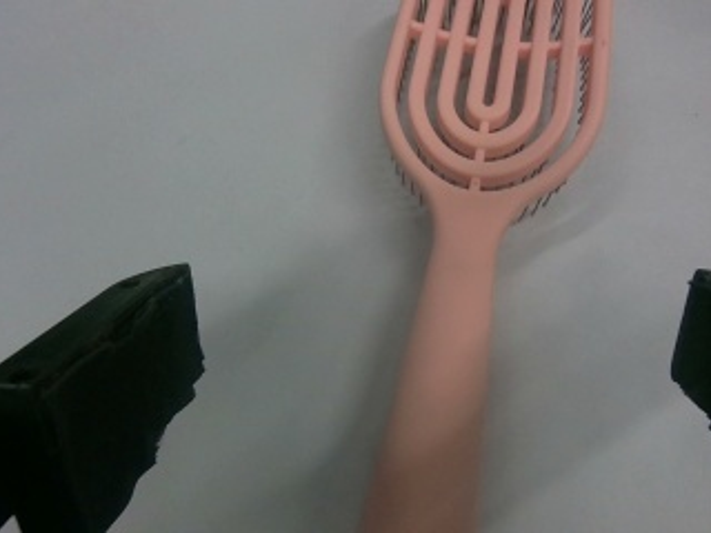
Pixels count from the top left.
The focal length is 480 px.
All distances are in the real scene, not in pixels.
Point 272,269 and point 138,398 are 11 cm apart.
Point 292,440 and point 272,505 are 2 cm apart.
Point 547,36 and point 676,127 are 7 cm apart.
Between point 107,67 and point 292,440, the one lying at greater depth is point 107,67.
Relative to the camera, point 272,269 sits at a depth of 18 cm.
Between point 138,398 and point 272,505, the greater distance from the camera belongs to point 272,505.
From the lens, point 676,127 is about 18 cm away.
